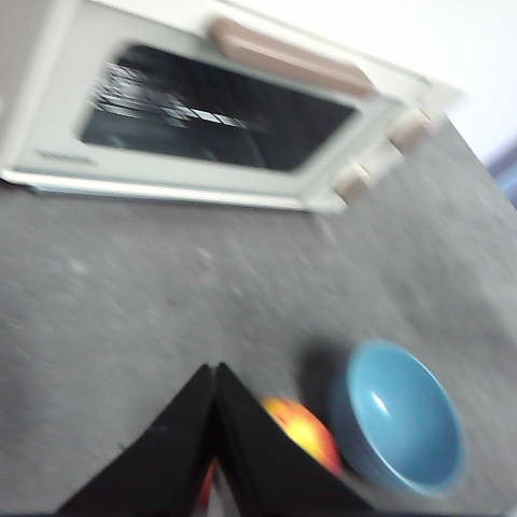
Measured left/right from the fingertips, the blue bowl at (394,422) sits sixteen centimetres to the right.
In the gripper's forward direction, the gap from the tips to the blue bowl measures twenty-six centimetres.
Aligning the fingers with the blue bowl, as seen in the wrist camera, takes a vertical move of twenty-three centimetres down.
